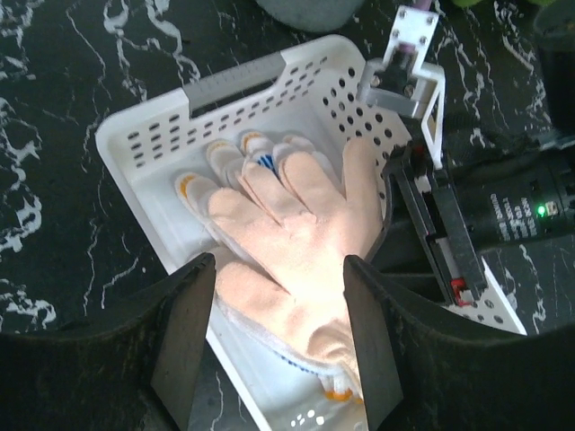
**Distance of the surface at column 99, row 207 from the lens? Reply in plain English.**
27.7 cm from the camera.

**Figure out the depth difference between the surface at column 483, row 28 and the closer surface at column 76, row 291
Reply in plain English.**
It's 20.2 cm farther away.

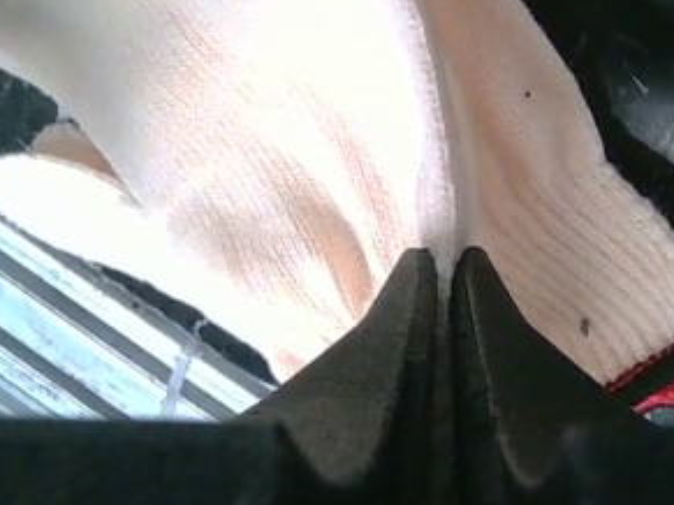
**Distance of the surface at column 10, row 179 from the lens? Reply in plain English.**
23.2 cm from the camera.

**Figure out the depth difference between the surface at column 167, row 311 and the closer surface at column 434, row 214
Reply in plain English.**
It's 10.8 cm farther away.

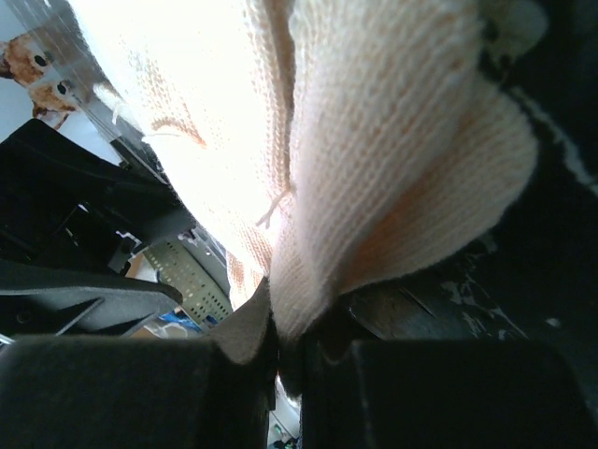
**Distance of the surface at column 333, row 268 from the lens? Reply in plain English.**
7.2 cm from the camera.

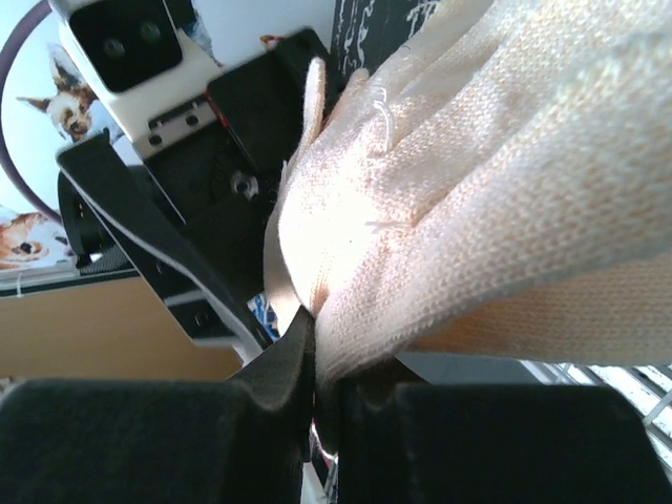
**Distance of the surface at column 89, row 238 from the lens? Reply in plain English.**
24.9 cm from the camera.

